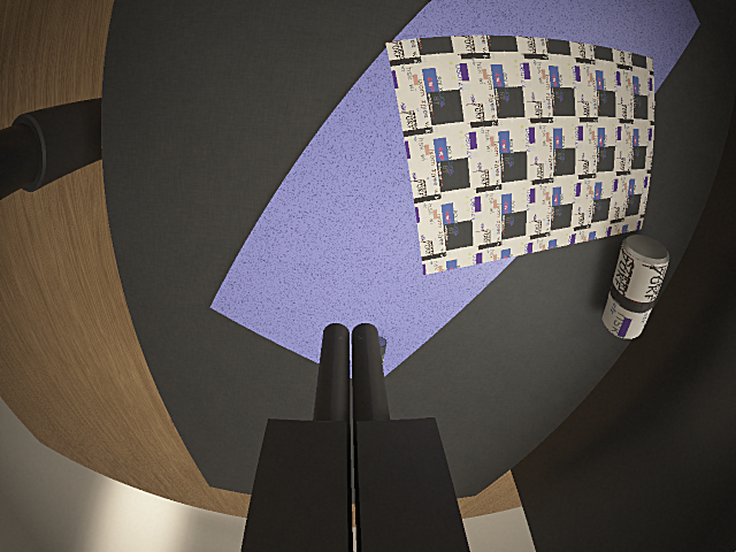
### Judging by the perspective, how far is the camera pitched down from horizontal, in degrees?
58

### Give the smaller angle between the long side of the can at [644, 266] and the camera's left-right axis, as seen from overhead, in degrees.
79

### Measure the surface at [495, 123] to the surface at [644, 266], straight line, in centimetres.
23.2

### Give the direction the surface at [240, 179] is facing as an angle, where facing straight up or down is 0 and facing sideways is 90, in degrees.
0

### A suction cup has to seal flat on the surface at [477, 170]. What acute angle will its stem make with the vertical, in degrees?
0

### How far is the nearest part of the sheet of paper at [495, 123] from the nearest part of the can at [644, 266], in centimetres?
0.5

